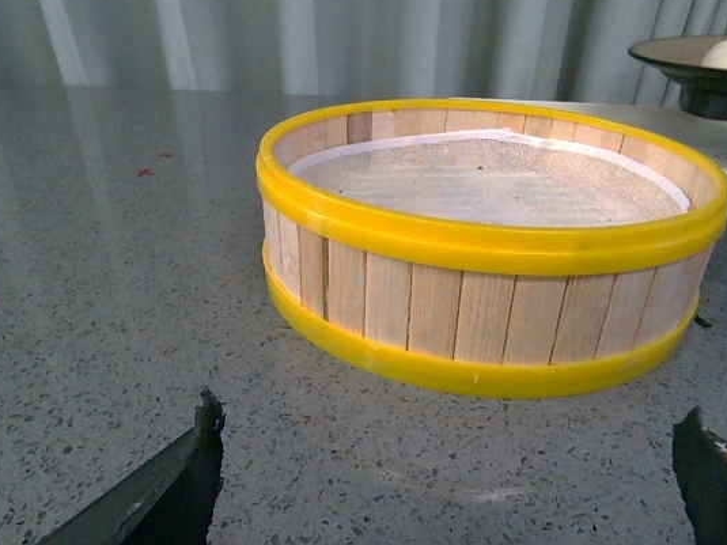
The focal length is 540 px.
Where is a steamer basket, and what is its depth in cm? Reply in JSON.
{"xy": [426, 301], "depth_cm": 18.8}
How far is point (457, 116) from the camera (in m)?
0.356
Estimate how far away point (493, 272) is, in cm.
17.5
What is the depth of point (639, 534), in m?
0.155
